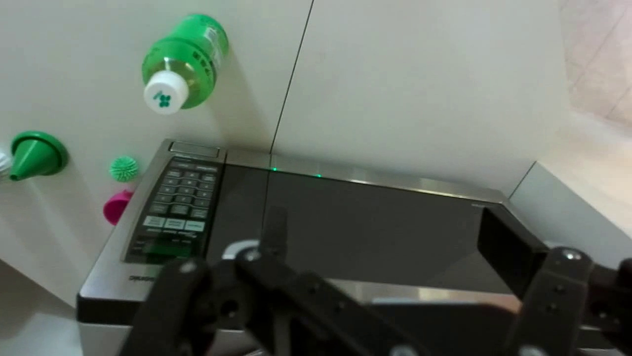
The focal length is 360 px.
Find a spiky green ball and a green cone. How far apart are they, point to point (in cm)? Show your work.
Spiky green ball: at (124, 169), depth ≈ 52.8 cm
Green cone: at (39, 155), depth ≈ 49.5 cm
Gap in the image plane ≈ 9.9 cm
Depth gap = 52.8 - 49.5 = 3.3 cm
Straight-line distance = √(gap in the image plane² + depth gap²) = √(9.9² + 3.3²) = 10.4 cm
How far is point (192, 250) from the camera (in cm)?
34.9
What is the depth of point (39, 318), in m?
0.723
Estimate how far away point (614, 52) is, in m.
1.320
